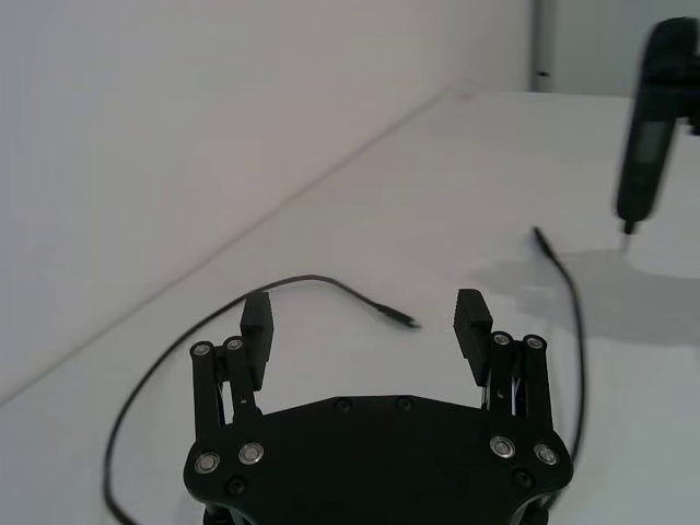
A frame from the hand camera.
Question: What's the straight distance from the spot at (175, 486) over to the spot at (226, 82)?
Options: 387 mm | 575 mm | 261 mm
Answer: 387 mm

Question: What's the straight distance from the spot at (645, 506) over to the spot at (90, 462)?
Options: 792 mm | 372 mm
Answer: 372 mm

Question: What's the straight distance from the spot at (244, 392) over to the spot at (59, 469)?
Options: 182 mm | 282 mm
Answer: 282 mm

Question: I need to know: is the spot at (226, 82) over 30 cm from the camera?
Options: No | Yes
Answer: Yes

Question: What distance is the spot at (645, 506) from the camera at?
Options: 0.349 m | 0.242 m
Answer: 0.242 m

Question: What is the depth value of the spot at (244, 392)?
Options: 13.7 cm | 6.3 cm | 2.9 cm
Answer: 13.7 cm

